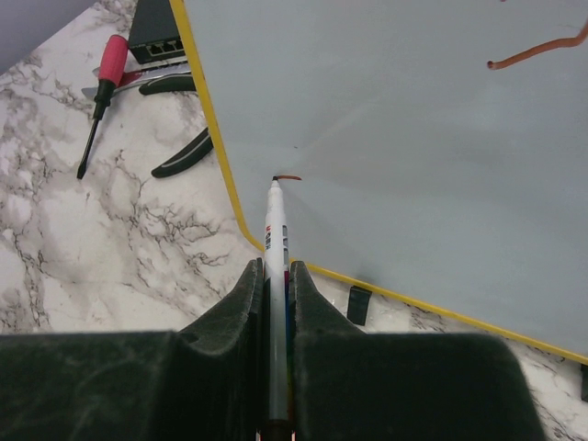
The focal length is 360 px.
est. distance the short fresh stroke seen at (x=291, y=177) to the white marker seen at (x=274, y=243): 2.1 inches.
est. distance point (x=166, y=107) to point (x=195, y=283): 7.7 inches.
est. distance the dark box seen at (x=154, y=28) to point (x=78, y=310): 11.8 inches.
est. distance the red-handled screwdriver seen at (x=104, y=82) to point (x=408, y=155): 13.8 inches.
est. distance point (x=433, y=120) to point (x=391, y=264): 3.8 inches.
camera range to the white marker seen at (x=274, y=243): 5.9 inches.
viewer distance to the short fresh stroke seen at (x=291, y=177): 7.5 inches.
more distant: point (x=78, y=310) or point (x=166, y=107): Point (x=166, y=107).
